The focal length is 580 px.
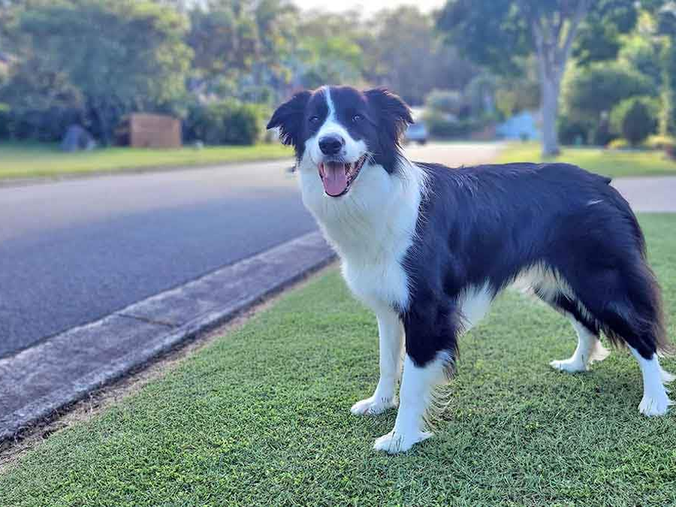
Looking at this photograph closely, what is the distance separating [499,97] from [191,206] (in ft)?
184

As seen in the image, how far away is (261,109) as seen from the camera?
117 ft

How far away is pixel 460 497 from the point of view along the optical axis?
2254mm

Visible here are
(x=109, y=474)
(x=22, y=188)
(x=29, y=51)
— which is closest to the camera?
(x=109, y=474)

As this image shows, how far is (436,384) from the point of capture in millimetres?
2823

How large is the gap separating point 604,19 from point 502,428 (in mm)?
20609

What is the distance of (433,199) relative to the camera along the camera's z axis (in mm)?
2975

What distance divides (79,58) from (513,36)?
18956 millimetres

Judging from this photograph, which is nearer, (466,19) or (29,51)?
(466,19)

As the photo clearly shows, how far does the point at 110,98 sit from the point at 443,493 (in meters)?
29.9

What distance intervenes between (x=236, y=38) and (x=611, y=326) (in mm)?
39689

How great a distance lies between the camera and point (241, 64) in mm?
40227

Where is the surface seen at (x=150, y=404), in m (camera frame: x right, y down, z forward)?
(-0.99, 0.80, 3.19)

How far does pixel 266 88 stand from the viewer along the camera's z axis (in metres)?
43.9

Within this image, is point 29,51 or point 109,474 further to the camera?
point 29,51

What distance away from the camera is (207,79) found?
40.7 m

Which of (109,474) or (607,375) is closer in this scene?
(109,474)

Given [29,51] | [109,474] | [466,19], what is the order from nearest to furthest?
[109,474] < [466,19] < [29,51]

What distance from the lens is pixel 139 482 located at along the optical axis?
8.19 feet

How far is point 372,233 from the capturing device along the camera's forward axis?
2.82 meters

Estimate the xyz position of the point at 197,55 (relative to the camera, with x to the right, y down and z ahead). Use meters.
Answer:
(-9.11, -12.87, 38.89)

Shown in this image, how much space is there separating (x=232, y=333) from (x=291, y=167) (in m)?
1.52

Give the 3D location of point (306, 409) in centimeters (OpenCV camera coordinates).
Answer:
(-16, 81, 303)
